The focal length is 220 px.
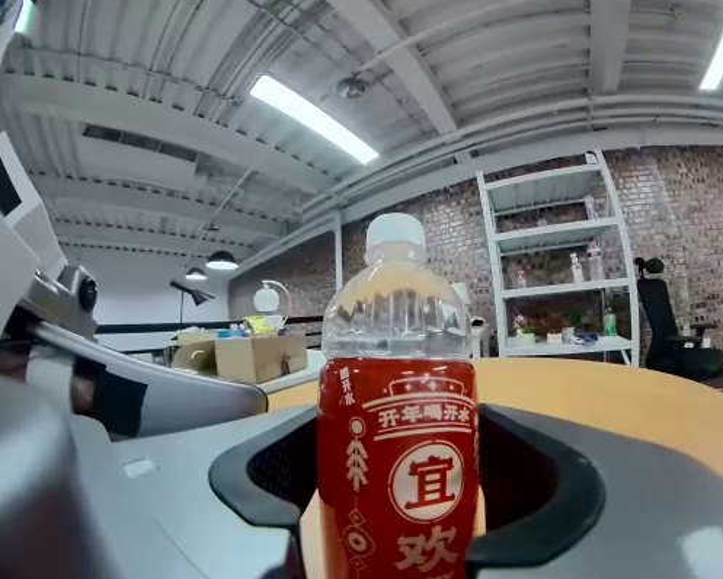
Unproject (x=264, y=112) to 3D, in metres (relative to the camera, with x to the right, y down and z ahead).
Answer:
(-1.072, -1.815, 1.895)

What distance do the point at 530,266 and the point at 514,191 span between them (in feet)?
2.469

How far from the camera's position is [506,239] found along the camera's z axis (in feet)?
4.490

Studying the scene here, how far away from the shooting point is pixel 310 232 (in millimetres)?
3989

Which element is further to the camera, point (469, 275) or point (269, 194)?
point (269, 194)

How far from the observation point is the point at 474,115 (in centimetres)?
183.9

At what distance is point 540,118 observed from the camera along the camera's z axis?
51.65 inches

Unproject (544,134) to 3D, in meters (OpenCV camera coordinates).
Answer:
(1.825, -1.673, 1.524)

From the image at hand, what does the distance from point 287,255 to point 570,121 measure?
4.866 m

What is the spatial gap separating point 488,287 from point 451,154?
1.480 metres

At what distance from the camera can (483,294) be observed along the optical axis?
2.012 m

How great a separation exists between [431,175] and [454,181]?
1.092 ft

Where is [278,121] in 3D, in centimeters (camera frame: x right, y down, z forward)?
(-95.6, -180.8, 204.7)

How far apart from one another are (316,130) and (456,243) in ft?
5.743

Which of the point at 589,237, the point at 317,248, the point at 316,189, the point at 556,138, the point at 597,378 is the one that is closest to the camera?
the point at 597,378

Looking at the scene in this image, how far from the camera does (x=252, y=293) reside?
18.145ft

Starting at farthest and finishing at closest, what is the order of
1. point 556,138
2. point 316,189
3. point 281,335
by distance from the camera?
1. point 316,189
2. point 556,138
3. point 281,335

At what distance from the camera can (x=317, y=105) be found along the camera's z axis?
135.6 centimetres

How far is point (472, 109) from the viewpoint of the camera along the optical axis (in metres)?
1.774

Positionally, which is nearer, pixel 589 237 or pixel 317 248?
pixel 589 237

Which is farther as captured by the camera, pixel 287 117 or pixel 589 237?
pixel 287 117

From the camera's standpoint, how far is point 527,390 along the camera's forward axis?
0.384m

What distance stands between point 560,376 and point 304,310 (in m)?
3.930
